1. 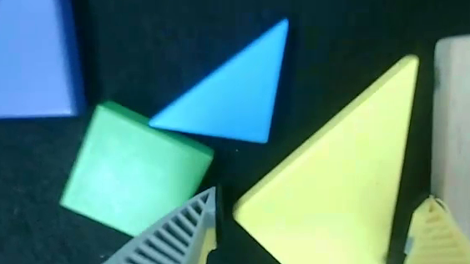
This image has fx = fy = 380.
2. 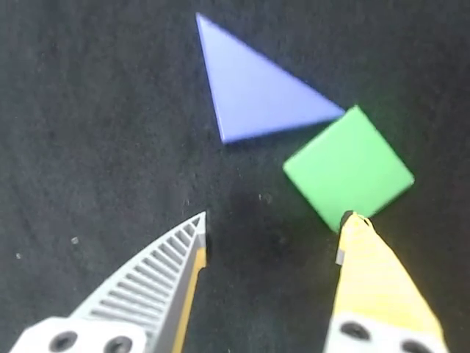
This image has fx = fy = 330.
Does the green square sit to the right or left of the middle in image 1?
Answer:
Left
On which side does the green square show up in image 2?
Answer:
Right
